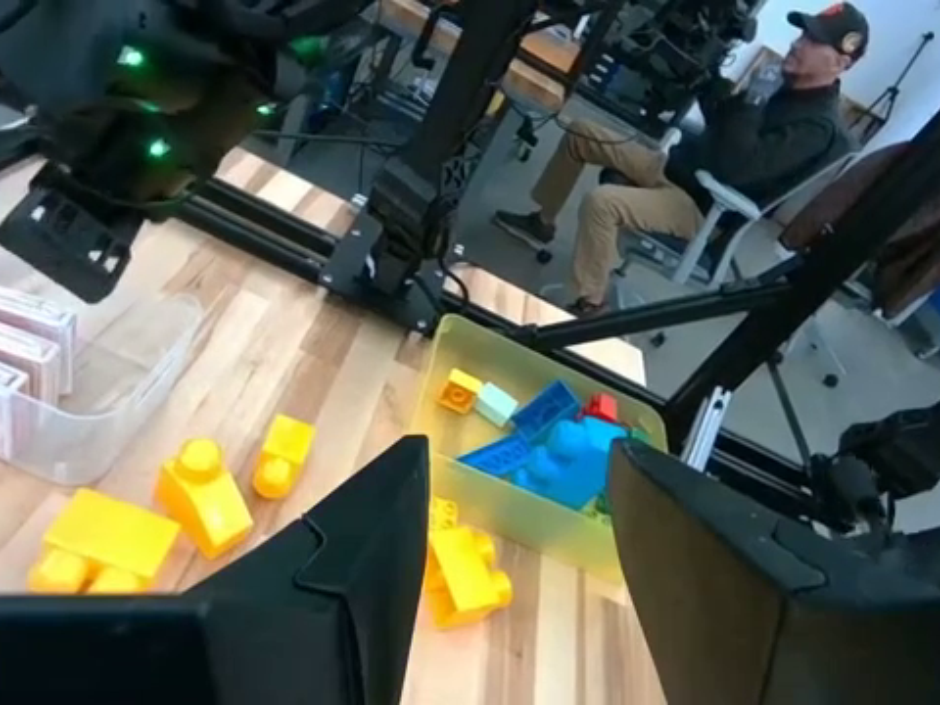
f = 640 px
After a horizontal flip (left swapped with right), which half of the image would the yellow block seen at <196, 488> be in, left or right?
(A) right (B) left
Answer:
A
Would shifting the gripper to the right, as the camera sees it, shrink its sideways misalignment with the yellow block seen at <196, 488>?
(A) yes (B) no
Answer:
B
